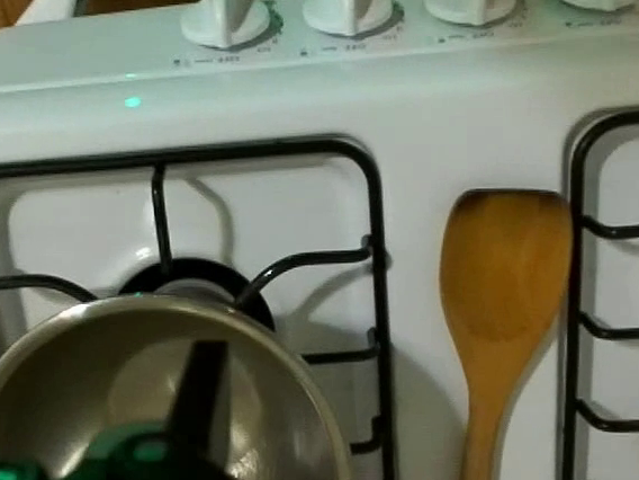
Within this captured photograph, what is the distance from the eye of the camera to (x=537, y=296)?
45.5cm

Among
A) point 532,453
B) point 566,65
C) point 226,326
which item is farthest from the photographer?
point 532,453

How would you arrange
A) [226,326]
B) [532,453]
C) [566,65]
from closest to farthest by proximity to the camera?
[226,326] < [566,65] < [532,453]

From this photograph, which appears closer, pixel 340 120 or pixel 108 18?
pixel 340 120

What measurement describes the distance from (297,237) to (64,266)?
0.13 m

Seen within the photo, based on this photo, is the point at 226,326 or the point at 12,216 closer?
the point at 226,326

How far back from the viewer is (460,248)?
0.45 m

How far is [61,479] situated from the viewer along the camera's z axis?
0.11 meters

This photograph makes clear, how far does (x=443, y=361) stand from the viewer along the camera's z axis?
478 millimetres

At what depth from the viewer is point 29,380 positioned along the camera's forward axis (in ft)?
1.33

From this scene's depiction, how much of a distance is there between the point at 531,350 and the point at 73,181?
27.1 cm

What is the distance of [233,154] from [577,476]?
289mm

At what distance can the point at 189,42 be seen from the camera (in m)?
0.47

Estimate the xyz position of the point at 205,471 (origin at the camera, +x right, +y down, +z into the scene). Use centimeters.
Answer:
(-1.5, 3.1, 10.9)

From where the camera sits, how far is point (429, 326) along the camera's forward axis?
47.1 cm

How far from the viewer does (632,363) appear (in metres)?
0.50

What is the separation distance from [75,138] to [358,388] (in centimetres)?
21.9

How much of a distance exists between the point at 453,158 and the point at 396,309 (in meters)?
0.09

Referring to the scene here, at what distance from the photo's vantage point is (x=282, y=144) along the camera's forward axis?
439 millimetres

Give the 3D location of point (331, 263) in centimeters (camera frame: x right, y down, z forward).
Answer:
(0.6, 1.3, 45.6)

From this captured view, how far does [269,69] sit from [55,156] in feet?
0.41

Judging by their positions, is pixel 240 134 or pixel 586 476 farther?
pixel 586 476

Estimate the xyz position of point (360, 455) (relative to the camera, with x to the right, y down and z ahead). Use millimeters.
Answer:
(25, 134, 506)
